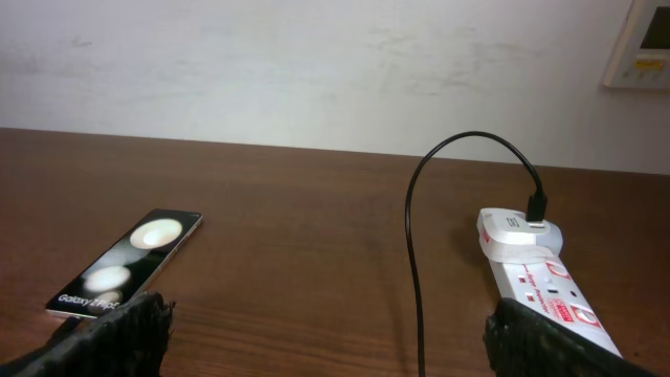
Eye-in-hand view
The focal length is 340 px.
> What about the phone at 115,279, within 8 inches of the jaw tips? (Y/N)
N
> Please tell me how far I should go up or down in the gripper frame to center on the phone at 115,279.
down 5.8 inches
